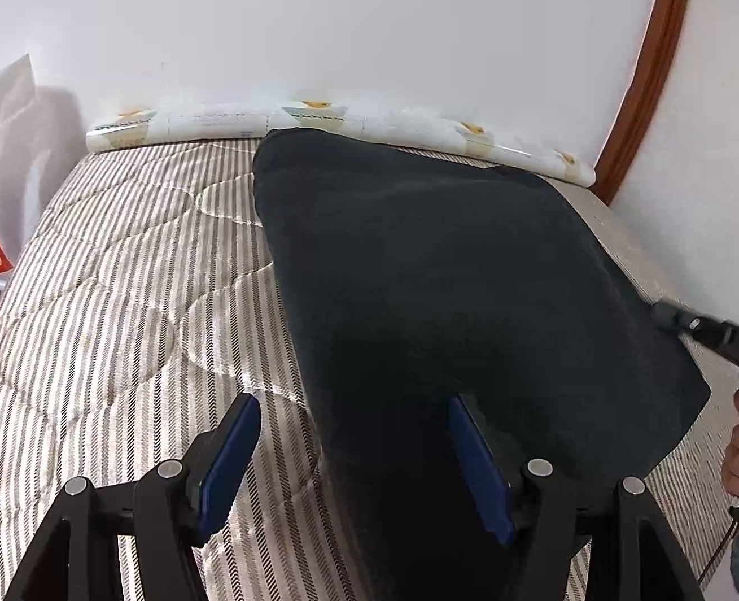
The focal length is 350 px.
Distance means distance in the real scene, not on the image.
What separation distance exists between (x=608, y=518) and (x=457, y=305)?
11.5 centimetres

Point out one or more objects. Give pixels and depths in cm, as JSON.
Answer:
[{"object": "striped quilted mattress", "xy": [123, 302], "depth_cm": 18.7}, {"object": "dark cloth", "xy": [450, 313], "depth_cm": 15.3}, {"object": "white wall", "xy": [360, 20], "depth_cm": 32.4}]

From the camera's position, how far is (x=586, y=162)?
0.593 meters

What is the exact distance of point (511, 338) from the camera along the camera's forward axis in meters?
0.149

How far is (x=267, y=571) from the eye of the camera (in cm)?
11.0

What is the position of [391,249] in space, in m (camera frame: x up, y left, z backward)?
(0.026, -0.011, -0.178)

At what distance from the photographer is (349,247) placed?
17.7 centimetres

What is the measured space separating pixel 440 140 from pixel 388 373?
428 millimetres

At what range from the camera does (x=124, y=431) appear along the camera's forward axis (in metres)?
0.135

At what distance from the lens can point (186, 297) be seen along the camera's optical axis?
20.2cm

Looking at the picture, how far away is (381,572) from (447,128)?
51.3 cm

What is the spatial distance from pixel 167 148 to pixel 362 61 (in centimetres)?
26.3

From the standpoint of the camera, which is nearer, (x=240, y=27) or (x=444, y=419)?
(x=444, y=419)

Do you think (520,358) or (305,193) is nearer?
(520,358)

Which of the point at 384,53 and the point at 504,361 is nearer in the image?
the point at 504,361

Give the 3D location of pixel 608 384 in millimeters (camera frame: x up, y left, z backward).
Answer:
(-41, -120, -141)

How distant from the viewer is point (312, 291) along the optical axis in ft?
0.516

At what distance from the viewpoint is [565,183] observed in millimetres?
568
